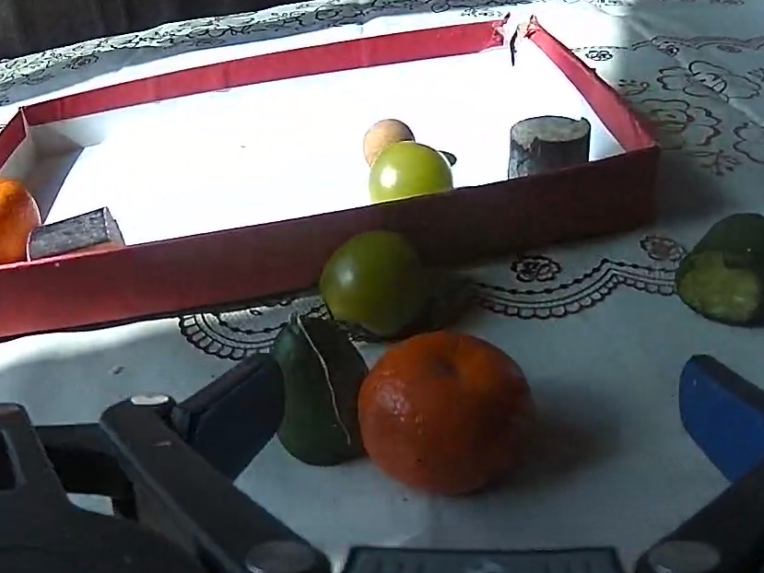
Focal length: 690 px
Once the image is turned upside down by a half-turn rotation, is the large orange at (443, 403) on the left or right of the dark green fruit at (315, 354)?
left
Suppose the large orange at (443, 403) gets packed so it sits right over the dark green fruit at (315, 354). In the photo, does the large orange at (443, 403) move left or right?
left
